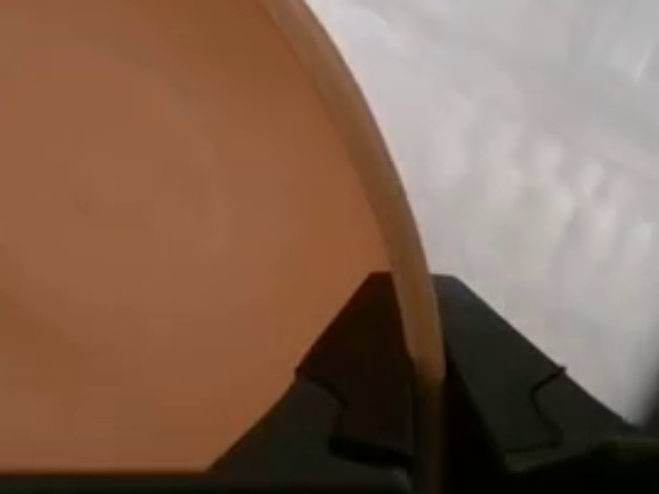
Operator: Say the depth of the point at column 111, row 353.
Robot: Depth: 6 inches.
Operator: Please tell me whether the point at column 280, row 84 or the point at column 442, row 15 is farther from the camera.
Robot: It would be the point at column 442, row 15.
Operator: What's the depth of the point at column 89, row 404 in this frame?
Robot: Maybe 6 inches.
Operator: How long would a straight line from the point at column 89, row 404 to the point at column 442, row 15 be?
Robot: That's roughly 9 inches.
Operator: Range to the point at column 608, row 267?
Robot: About 13 inches from the camera.
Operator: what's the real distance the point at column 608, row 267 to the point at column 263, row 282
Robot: approx 10 inches
